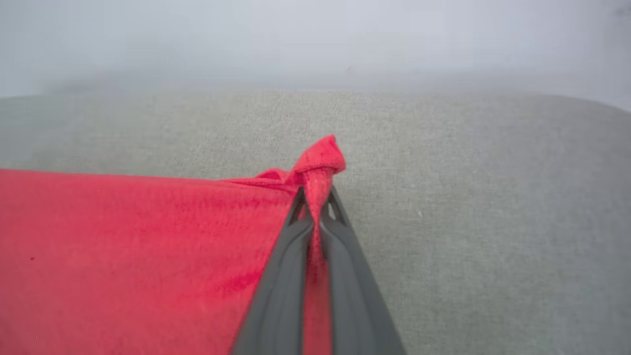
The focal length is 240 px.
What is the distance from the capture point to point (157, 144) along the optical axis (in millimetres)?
264

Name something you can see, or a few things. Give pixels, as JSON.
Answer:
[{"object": "garment", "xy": [123, 256]}]

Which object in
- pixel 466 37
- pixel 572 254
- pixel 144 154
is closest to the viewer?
pixel 572 254

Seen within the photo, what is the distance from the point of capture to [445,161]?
0.710ft

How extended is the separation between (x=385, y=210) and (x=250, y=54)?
0.365 m

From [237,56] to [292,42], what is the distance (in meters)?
0.105

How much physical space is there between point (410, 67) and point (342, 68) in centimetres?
11.5

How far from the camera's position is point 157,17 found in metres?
0.369

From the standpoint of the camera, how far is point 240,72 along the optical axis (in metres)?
0.454

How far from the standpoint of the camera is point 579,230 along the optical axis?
17.9cm

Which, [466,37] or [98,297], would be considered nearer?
[98,297]

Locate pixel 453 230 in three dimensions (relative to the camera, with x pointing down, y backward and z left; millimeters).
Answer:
(44, -188, -109)

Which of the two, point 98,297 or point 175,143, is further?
point 175,143

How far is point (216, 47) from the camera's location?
0.411 metres

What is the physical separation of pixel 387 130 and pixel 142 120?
28.5cm

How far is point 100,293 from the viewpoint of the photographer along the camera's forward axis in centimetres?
17.6

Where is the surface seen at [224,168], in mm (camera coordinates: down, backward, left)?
(-7, -237, 88)

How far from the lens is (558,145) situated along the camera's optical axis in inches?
8.44
